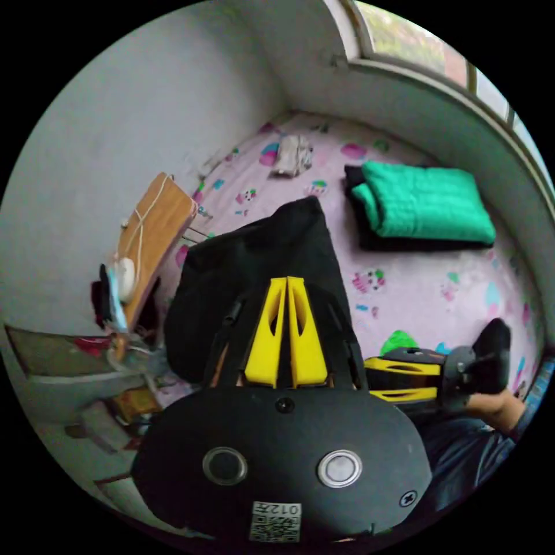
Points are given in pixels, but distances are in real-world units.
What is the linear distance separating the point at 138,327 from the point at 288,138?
173.1 cm

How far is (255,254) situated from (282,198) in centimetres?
70.1

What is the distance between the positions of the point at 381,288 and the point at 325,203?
21.02 inches

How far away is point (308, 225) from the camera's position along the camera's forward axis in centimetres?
36.0

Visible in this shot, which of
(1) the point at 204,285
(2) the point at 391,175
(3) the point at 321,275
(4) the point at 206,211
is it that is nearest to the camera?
(3) the point at 321,275

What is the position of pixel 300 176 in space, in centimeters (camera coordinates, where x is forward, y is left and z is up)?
(89.8, -13.2, 66.8)

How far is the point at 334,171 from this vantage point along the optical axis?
83.3 cm

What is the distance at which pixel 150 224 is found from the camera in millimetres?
520

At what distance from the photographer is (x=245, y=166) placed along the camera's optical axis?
3.482ft

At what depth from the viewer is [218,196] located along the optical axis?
1085 mm

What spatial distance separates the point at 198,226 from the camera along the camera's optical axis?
3.591 ft

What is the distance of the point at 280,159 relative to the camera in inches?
35.78

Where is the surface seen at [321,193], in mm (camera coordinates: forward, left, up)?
(833, -242, 510)

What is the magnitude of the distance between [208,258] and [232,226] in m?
0.634

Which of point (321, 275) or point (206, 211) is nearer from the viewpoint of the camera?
point (321, 275)

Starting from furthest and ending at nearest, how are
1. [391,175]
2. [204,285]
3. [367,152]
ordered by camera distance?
[367,152] > [391,175] > [204,285]

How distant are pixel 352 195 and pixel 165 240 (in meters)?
0.849

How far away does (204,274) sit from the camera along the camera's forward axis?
0.411 m

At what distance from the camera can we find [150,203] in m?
0.565

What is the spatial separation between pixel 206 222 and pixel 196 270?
0.810m

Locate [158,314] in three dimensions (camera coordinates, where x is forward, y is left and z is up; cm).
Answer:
(108.7, 98.0, -26.2)

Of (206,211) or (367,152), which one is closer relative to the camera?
(367,152)

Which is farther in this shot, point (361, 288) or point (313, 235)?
point (361, 288)
